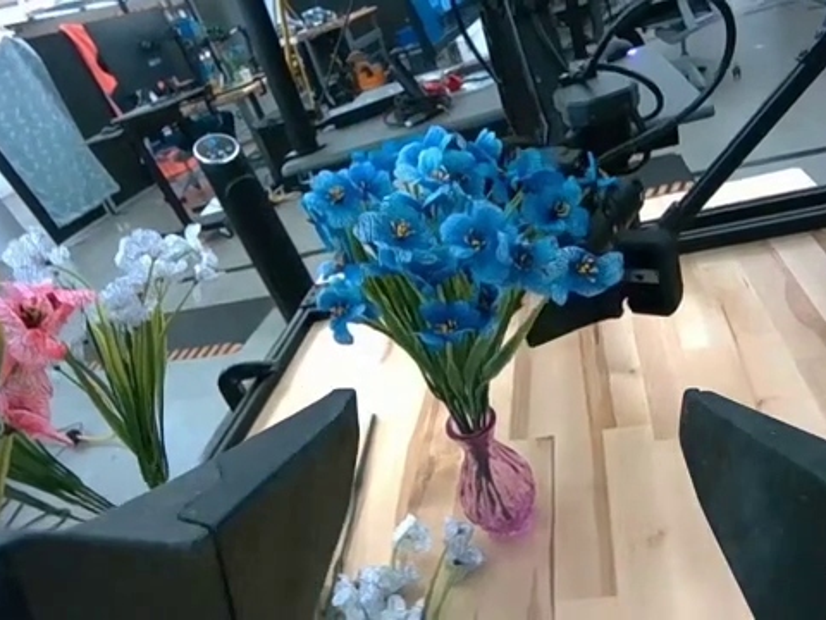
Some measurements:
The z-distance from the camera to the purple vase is 41 centimetres.
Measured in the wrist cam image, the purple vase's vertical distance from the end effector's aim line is 20 centimetres down.
